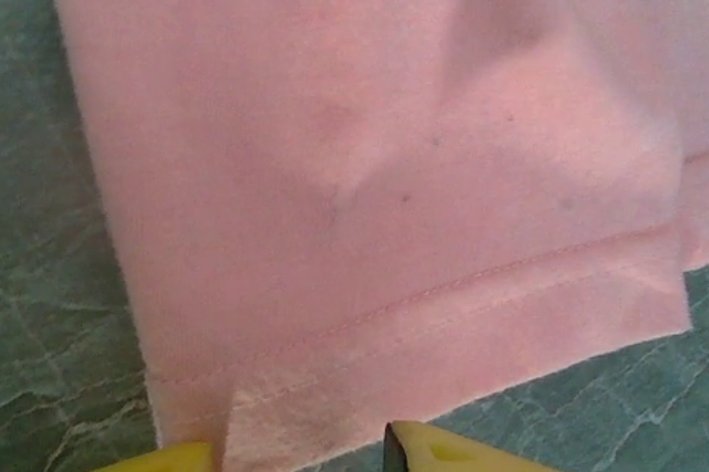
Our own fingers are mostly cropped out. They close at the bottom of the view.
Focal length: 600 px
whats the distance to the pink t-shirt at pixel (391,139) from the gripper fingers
53 mm
